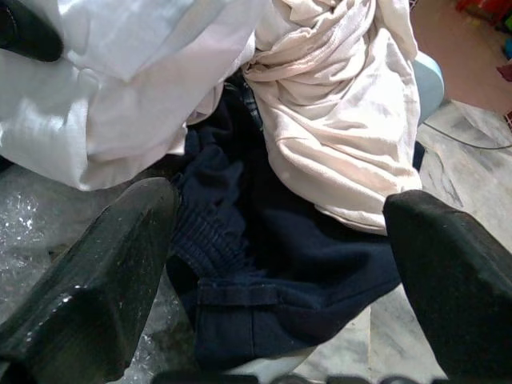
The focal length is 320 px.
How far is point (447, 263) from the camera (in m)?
0.070
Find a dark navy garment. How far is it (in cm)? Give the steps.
Location: (272, 265)
Edges: (176, 175), (329, 339)
Span in pixels = sqrt((329 - 176)^2 + (339 - 175)^2) = 224 px
Actual span ≈ 14.4 cm
Distance from the camera = focal length * actual span / span in pixels = 320 * 14.4 / 224 = 20.6 cm
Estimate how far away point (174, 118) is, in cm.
18.5
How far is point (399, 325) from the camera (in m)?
0.860
